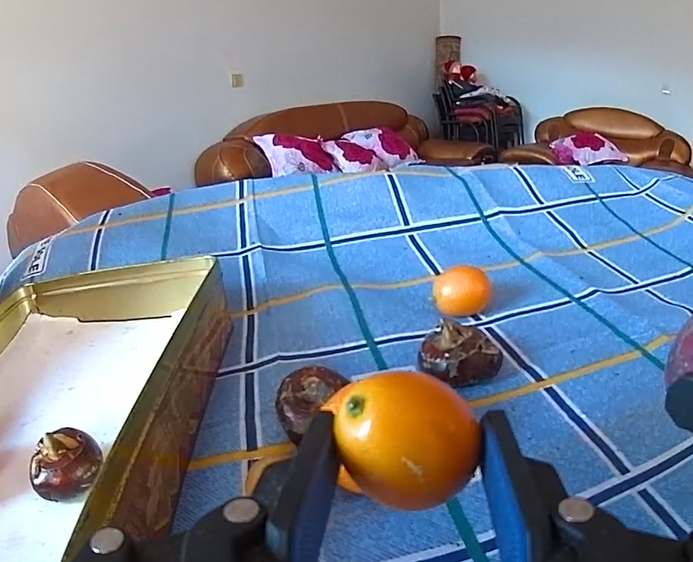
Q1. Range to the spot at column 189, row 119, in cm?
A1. 259.9

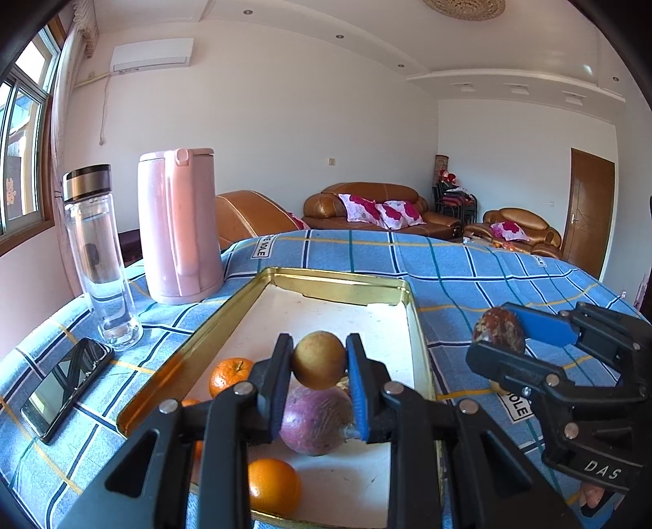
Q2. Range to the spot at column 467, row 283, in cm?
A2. 38.7

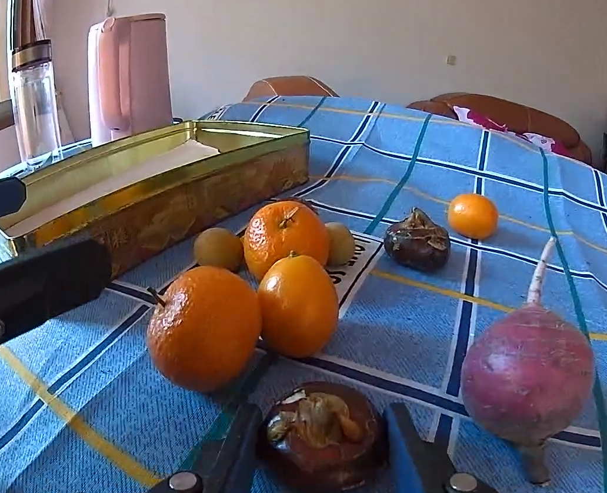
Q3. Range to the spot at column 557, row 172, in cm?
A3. 34.6

